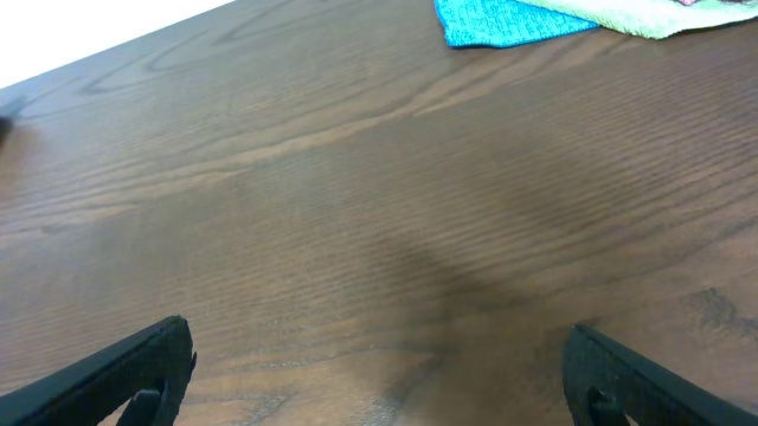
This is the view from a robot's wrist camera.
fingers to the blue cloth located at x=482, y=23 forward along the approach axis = 302 millimeters.
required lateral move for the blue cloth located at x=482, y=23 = Right.
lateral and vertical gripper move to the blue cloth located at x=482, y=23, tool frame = Right 92 millimeters, up 83 millimeters.
